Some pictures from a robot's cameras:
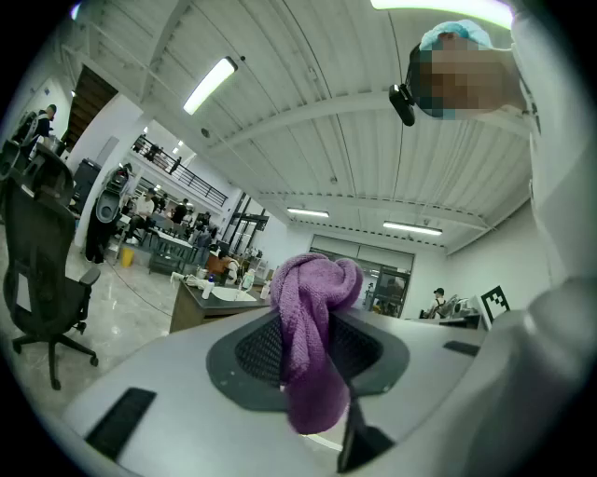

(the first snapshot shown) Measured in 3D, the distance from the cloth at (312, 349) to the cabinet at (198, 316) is 0.98m.
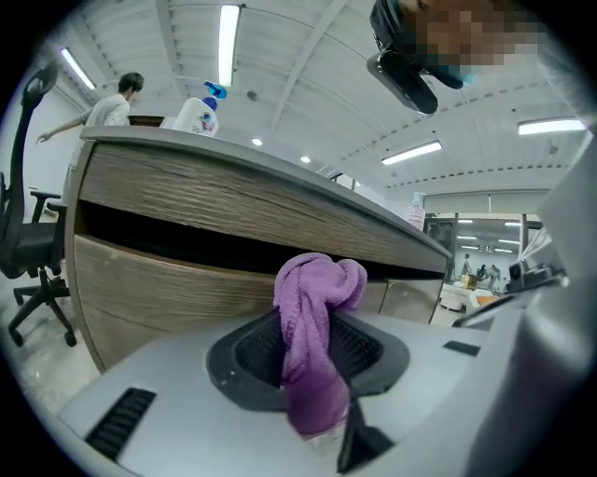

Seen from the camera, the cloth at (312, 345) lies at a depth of 0.08m.
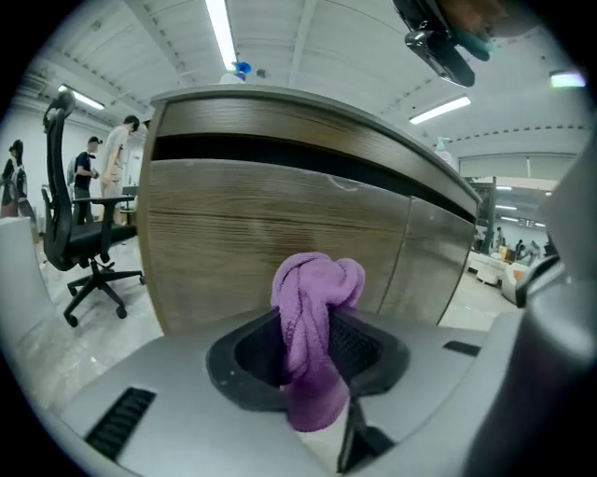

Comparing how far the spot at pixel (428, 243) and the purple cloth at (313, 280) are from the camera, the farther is the spot at pixel (428, 243).
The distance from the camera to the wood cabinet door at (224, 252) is 0.15m.
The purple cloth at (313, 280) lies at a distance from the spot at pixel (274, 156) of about 0.13m.
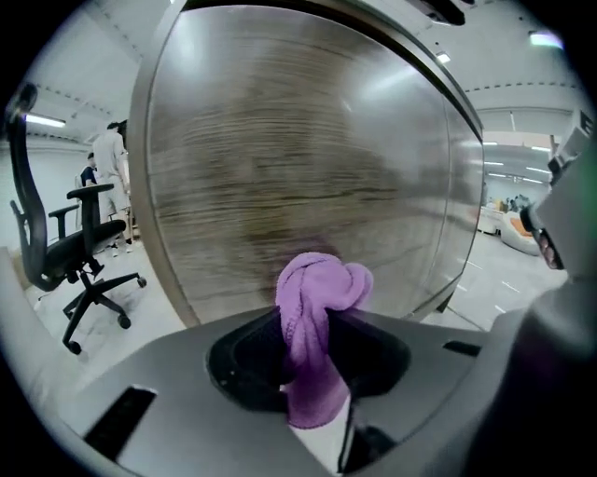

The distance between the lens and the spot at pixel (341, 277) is 0.10m.
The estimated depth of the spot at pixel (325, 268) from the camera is 0.10m.
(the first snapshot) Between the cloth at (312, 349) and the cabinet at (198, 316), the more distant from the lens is the cabinet.
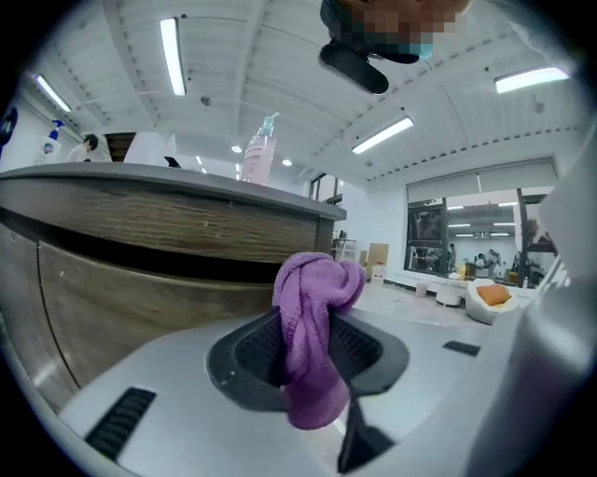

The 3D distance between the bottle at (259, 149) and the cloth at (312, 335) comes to 0.25m.
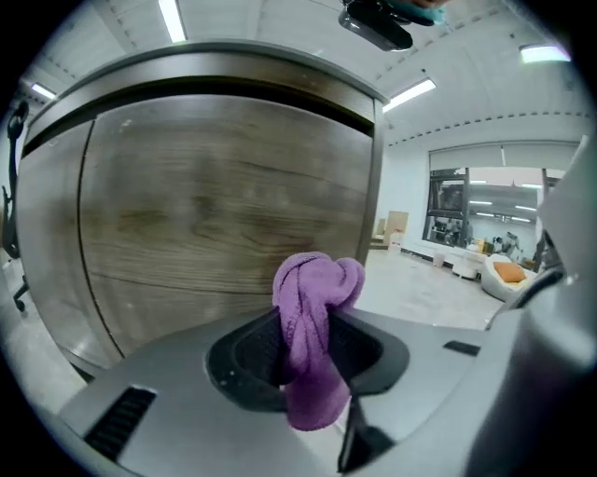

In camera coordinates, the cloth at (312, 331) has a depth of 0.08m.
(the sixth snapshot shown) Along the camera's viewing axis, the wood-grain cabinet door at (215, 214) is 0.11m out.
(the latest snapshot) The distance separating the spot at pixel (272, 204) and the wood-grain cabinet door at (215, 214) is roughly 0.05m.
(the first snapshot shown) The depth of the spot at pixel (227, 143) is 2.03m.
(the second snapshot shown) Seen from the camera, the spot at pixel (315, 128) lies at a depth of 2.32m.
